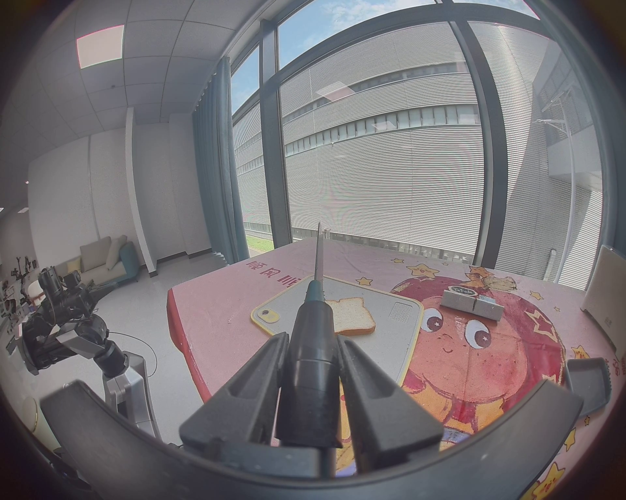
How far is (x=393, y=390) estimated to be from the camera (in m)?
0.045

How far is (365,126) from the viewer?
0.808 meters

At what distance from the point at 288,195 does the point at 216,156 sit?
105.0cm

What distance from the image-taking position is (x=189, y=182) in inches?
98.43

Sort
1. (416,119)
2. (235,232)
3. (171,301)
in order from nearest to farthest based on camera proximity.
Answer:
(171,301) → (416,119) → (235,232)

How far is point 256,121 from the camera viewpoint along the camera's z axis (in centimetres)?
136.4

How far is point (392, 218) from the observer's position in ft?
2.953

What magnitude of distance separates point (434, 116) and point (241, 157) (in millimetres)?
1893

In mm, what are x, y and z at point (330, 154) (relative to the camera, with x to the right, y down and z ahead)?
(125, -630, 1029)

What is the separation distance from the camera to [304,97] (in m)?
0.984

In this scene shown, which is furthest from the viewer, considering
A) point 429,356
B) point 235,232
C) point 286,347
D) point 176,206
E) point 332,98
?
point 176,206

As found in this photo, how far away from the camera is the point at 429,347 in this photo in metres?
0.180

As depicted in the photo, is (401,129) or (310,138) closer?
(401,129)

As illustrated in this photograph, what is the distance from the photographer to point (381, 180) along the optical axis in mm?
867

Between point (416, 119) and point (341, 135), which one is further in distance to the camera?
point (341, 135)

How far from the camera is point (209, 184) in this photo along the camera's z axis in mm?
2008

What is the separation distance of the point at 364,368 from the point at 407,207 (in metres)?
0.948

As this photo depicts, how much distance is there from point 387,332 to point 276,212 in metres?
1.331

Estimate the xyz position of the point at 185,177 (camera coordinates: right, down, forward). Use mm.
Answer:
(-2231, -1273, 2432)

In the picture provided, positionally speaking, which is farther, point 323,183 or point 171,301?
point 323,183

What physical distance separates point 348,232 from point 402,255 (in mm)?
679

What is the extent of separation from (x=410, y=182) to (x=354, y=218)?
0.413m

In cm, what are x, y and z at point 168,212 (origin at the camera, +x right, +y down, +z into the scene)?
(-253.9, -66.6, 240.3)
